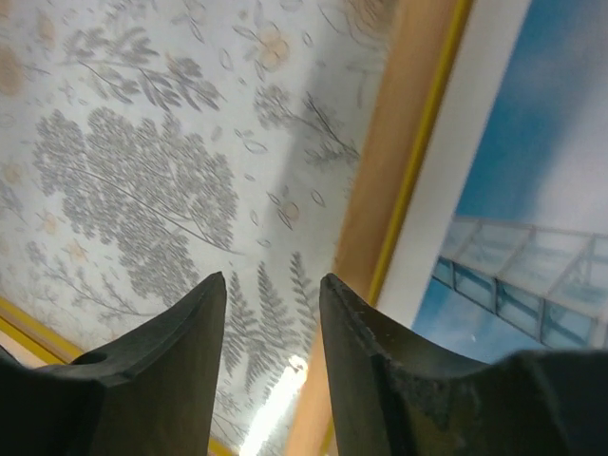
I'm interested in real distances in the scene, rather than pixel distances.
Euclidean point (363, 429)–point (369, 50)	12.5 cm
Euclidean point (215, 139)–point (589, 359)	17.2 cm
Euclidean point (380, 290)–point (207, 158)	9.8 cm
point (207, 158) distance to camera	19.1 cm
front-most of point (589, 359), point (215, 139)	Point (589, 359)
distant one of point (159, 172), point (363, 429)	Point (159, 172)
